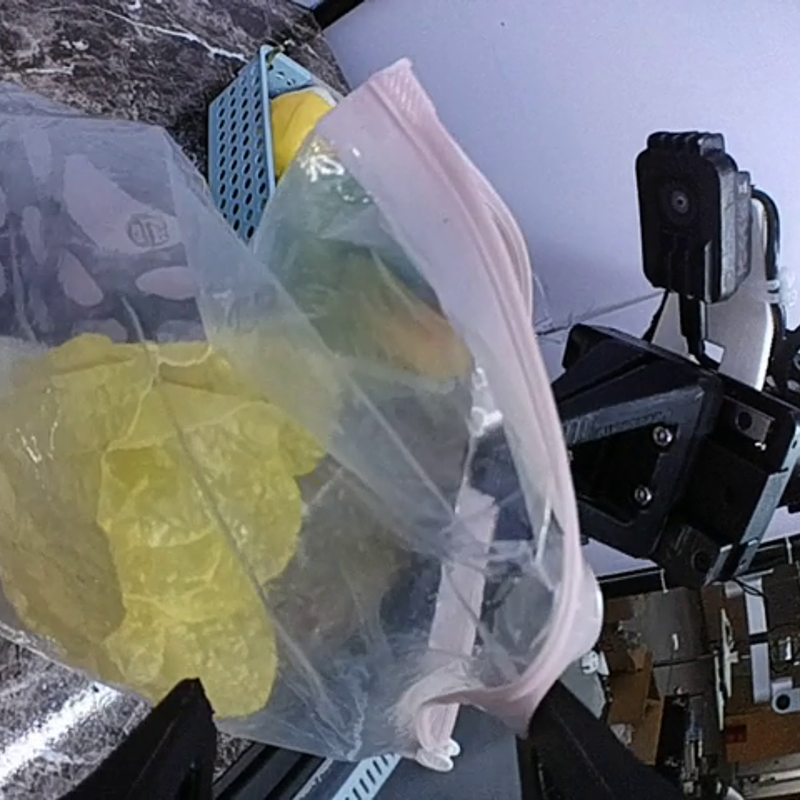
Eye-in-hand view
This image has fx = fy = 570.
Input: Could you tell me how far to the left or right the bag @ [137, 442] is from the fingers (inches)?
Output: 2.7 inches to the left
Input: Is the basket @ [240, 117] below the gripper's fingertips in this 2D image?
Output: No
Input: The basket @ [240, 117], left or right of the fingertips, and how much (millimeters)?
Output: 98 millimeters to the left
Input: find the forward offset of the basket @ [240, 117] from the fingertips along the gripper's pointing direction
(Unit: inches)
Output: About 16.5 inches
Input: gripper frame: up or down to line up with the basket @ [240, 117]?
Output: Up
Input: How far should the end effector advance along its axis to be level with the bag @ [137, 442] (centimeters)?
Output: About 8.2 centimeters
